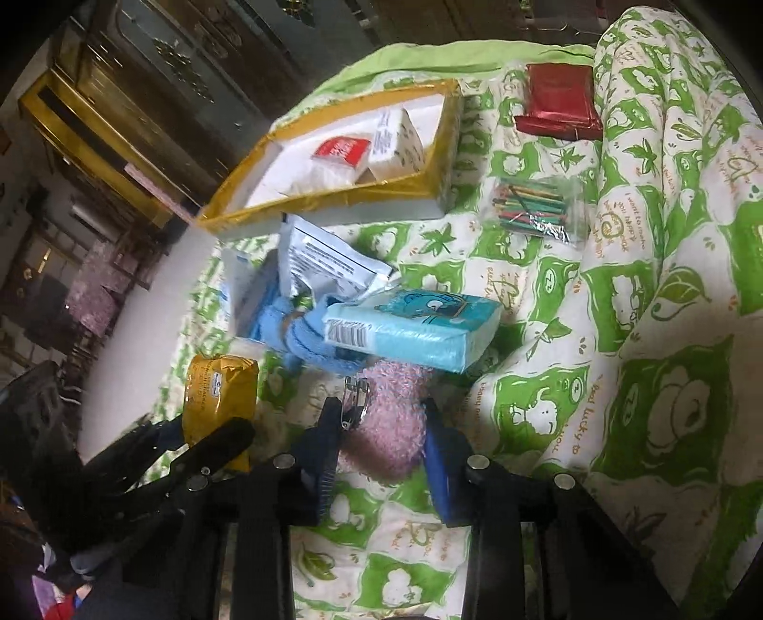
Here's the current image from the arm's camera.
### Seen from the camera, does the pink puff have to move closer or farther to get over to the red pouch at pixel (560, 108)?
farther

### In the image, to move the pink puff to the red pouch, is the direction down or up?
up

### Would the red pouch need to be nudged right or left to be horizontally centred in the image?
left

